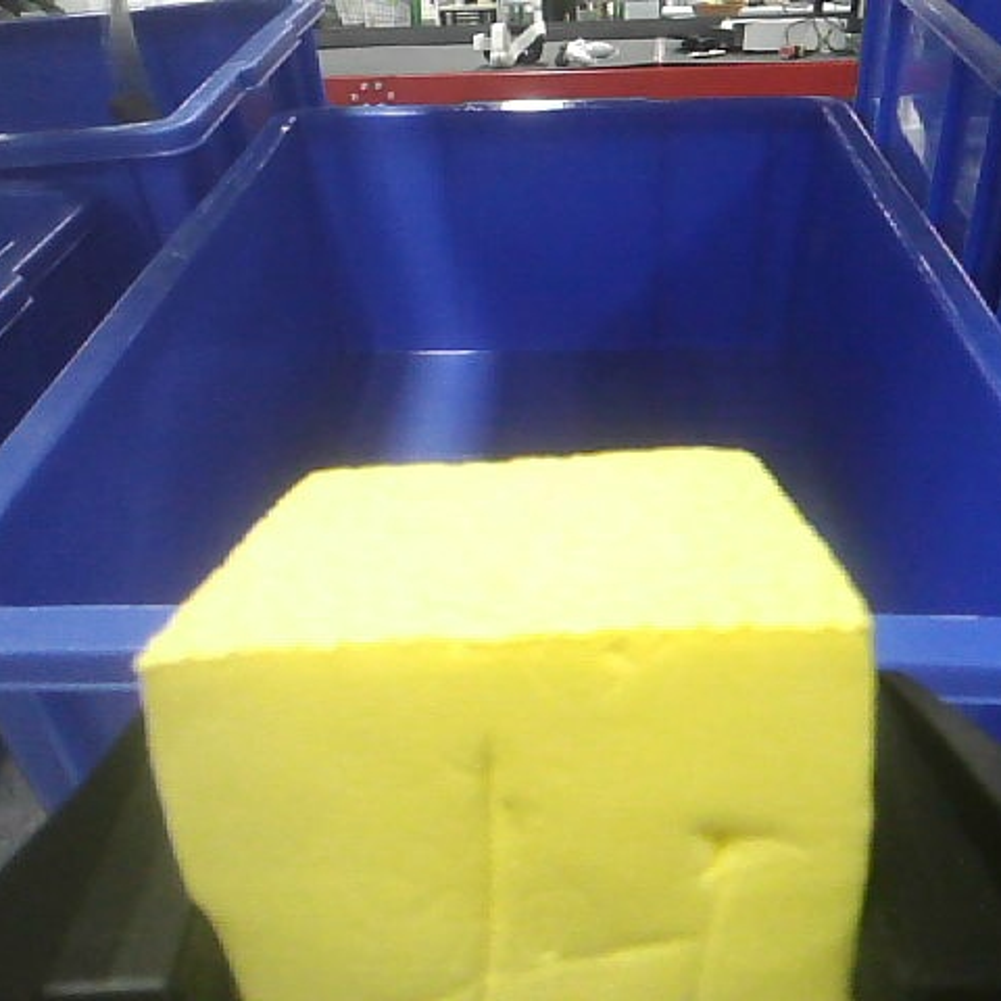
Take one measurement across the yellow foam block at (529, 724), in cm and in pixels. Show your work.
Physical size ≈ 5.3 cm
Opposite edges: (147, 724), (874, 724)
Size in pixels = 874 - 147 = 727 px
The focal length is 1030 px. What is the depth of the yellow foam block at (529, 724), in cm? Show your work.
Depth = focal length · physical size / size in pixels = 1030 · 5.3 / 727 = 7.5 cm
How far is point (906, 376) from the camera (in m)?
0.467
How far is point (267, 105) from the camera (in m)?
0.686
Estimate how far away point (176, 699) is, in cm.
7.3
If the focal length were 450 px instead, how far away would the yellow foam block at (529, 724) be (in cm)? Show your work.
Depth = focal length · physical size / size in pixels = 450 · 5.3 / 727 = 3.3 cm
